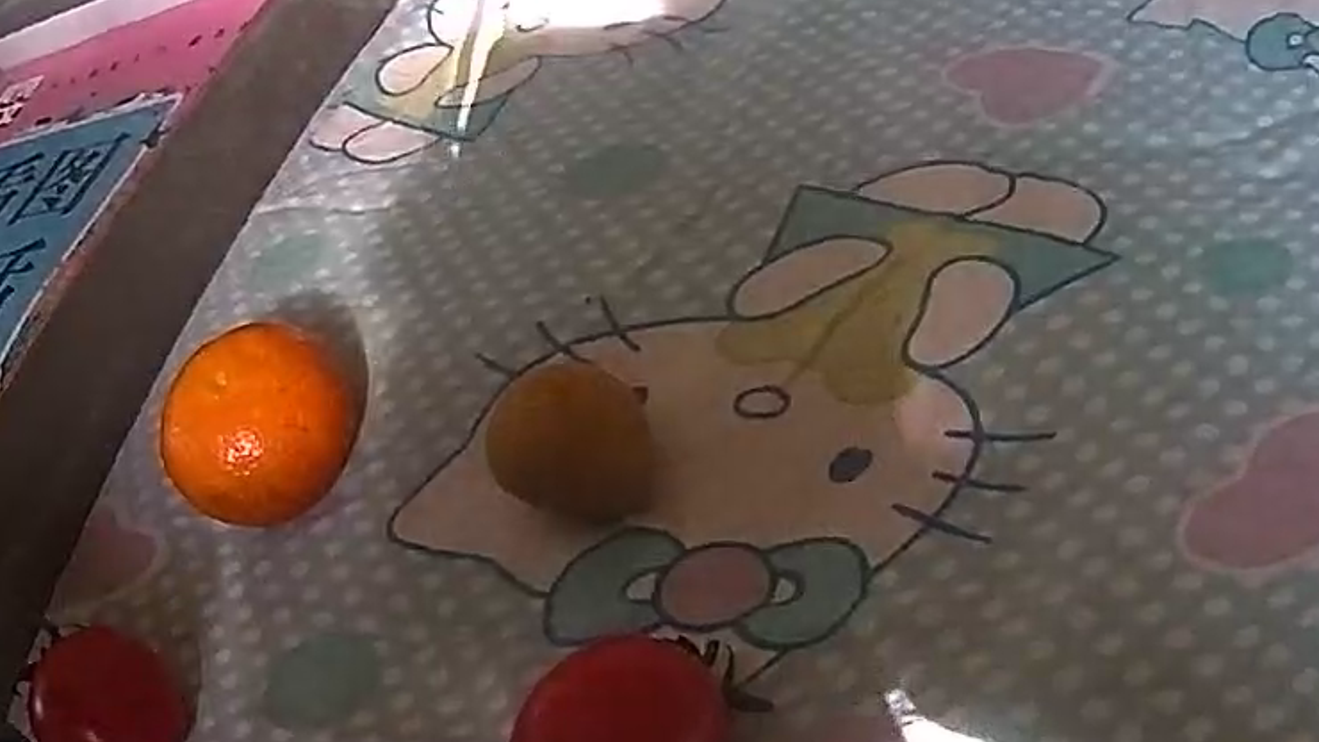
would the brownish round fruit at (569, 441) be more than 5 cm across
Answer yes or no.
No.
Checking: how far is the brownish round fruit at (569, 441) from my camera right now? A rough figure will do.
17 cm.
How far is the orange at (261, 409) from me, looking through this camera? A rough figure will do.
18 cm.
